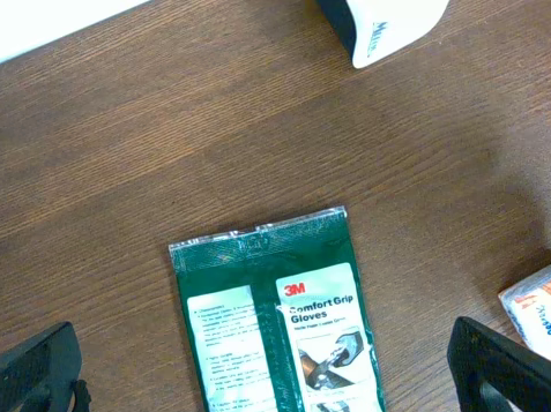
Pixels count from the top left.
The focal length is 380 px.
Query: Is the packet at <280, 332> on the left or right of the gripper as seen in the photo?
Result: I'd say right.
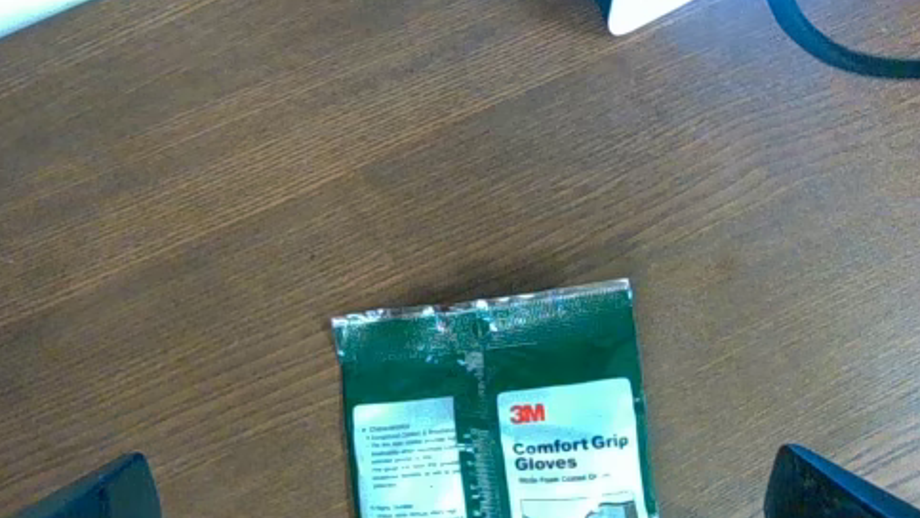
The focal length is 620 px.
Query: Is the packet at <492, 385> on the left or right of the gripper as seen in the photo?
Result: I'd say right.
